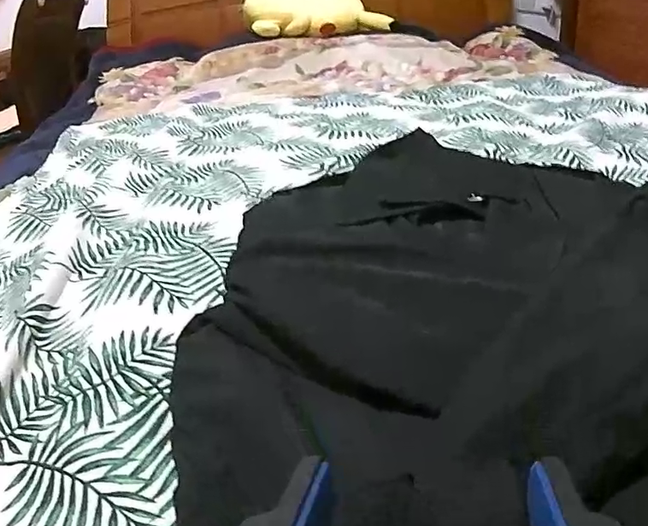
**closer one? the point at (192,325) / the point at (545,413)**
The point at (545,413)

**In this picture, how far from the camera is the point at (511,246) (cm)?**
41.0 cm

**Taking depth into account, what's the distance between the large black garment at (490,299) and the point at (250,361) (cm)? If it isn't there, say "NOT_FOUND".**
16.6 cm

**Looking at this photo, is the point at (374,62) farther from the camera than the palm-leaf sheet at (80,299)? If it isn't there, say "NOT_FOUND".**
Yes

